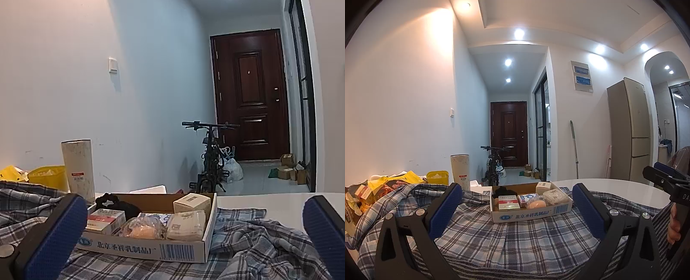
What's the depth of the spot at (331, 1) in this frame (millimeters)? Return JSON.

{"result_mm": 1220}

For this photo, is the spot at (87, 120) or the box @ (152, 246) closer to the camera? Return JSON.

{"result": "box @ (152, 246)"}

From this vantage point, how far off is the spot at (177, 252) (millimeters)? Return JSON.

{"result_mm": 348}

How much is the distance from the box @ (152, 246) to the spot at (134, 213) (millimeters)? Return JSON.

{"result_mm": 137}

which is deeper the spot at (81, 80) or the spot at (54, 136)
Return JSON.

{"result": "spot at (81, 80)"}

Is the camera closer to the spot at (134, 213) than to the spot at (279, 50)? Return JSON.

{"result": true}

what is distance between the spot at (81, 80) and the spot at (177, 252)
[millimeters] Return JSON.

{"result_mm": 1175}

